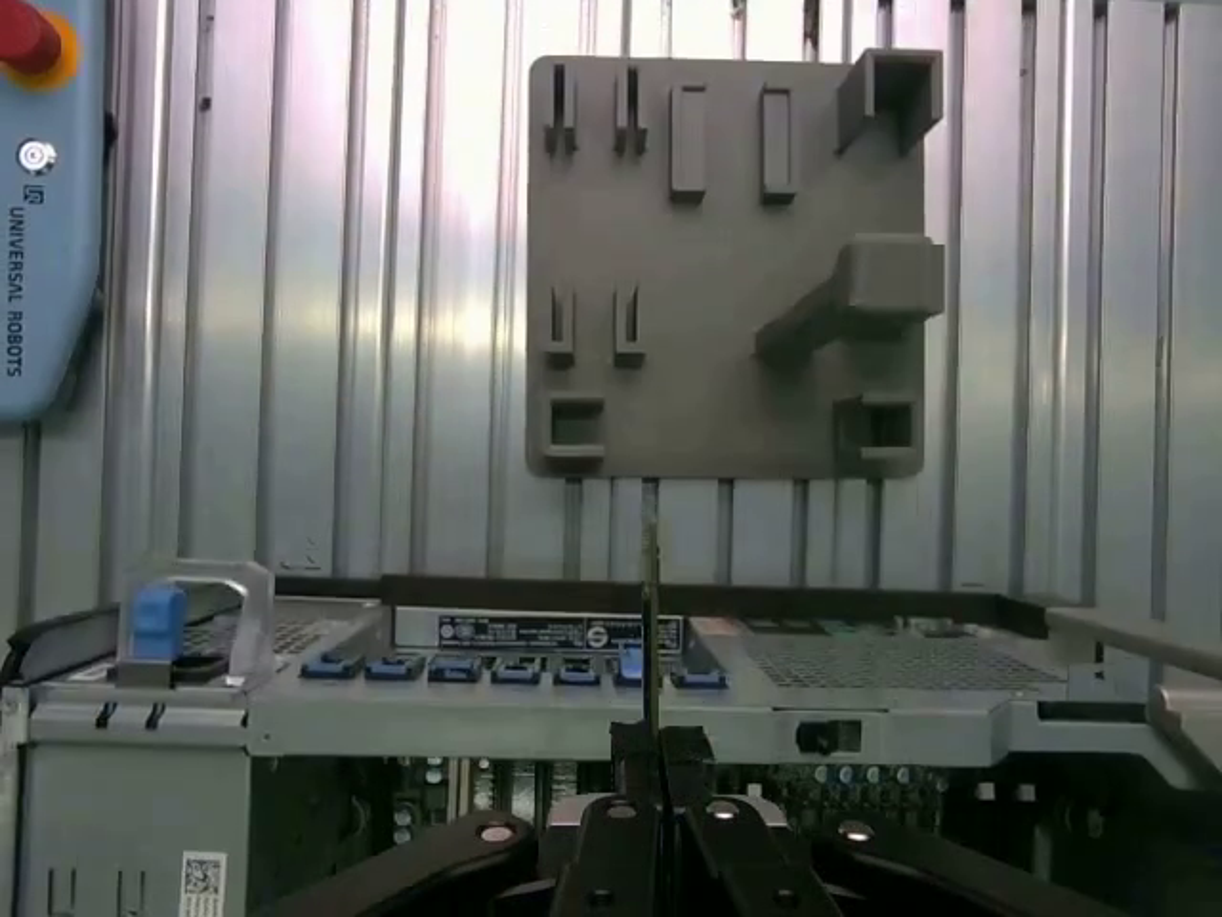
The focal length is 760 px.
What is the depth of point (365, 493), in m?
0.390
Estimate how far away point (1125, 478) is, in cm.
40.4
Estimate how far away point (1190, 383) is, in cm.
40.6
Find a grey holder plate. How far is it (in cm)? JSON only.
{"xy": [736, 268], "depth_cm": 39.0}
